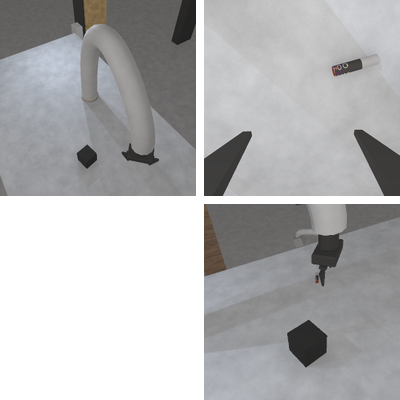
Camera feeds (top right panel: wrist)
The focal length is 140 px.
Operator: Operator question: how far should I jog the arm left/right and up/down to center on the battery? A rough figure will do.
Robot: You'd go 5 centimeters to the right and 4 centimeters up.
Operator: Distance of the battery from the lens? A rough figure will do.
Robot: 13 centimeters, roughly.
